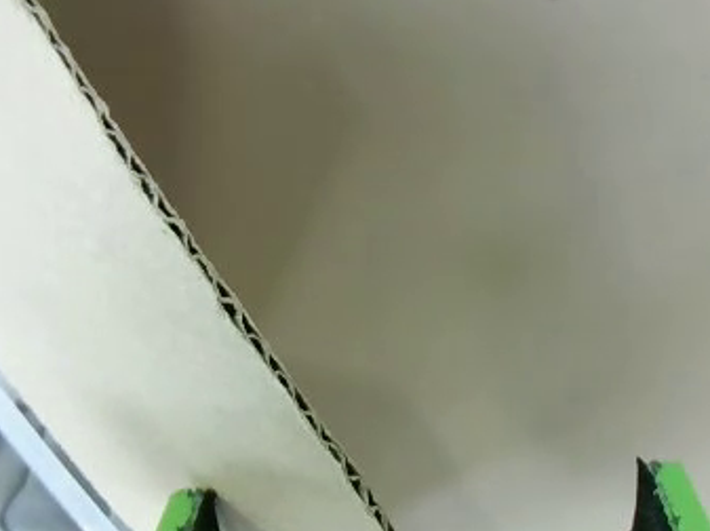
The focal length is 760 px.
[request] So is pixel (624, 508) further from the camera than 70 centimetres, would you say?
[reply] No
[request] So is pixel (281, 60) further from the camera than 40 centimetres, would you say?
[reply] No
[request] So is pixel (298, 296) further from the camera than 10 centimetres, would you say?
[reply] Yes
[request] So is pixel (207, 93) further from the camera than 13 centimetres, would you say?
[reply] Yes
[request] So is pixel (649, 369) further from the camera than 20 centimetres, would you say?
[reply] Yes
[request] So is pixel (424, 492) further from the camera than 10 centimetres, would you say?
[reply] Yes
